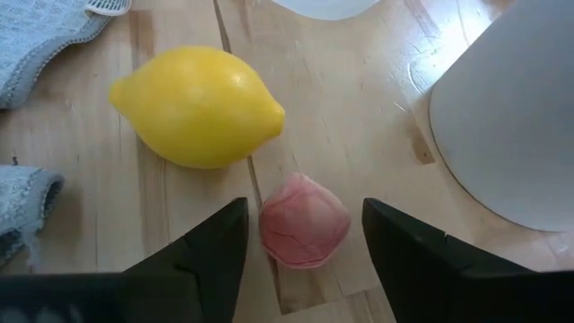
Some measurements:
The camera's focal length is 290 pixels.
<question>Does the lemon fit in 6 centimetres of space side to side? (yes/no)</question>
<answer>Yes</answer>
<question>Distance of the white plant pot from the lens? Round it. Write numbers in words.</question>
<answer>Eleven centimetres</answer>
